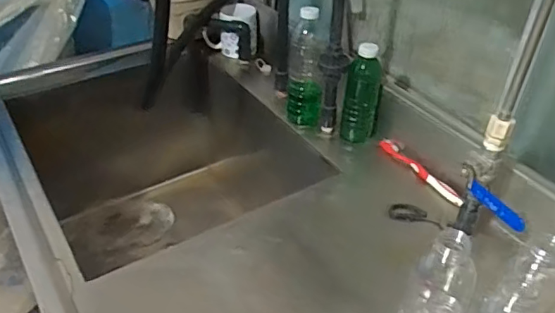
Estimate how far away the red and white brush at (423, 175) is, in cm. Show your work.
Opposite edges: (382, 139), (463, 203)
True size parallel to the image plane ≈ 16.9 cm
Size in pixels = √((463 - 382)² + (203 - 139)²) = 103 px
Focal length ≈ 520 px
Depth = focal length · true size / size in pixels = 520 · 16.9 / 103 = 85.3 cm
